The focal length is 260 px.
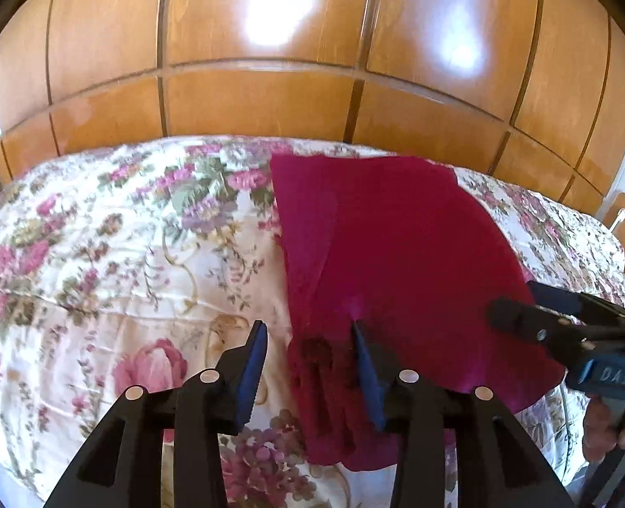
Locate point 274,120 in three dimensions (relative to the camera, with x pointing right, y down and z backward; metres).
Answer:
(-0.075, -0.268, -0.469)

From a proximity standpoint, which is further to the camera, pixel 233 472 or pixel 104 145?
pixel 104 145

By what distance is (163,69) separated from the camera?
35.9 cm

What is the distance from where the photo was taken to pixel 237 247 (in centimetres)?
23.0

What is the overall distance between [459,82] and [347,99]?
251 mm

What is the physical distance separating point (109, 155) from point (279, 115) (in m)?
0.347

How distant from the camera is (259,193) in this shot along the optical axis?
291 millimetres

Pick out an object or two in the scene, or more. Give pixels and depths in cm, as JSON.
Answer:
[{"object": "cloth", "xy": [394, 257], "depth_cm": 15.5}, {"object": "bed cover", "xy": [113, 253], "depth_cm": 20.3}]

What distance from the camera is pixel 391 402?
6.5 cm

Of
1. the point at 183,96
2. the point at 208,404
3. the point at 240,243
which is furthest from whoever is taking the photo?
the point at 183,96

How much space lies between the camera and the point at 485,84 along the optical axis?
0.381 meters

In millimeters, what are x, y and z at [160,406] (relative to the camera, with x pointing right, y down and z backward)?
(-50, 49, -63)

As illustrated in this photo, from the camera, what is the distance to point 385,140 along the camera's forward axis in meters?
0.500

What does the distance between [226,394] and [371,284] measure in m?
0.095

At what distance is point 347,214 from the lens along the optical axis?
0.174m

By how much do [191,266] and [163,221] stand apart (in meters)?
0.082

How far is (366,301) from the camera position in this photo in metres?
0.132

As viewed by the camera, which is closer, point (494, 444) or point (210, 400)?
point (494, 444)
